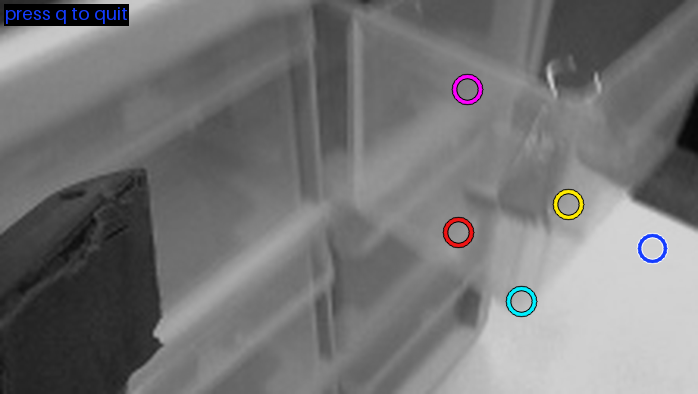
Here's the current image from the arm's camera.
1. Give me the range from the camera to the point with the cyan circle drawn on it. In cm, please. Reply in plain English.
About 21.1 cm from the camera.
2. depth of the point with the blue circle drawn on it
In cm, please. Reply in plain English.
50.8 cm, roughly.
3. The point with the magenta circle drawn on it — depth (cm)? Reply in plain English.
Maybe 17.4 cm.
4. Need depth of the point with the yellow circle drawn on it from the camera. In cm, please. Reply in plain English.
Estimated at 19.0 cm.
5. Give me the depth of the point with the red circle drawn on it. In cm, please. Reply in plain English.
That's 21.0 cm.
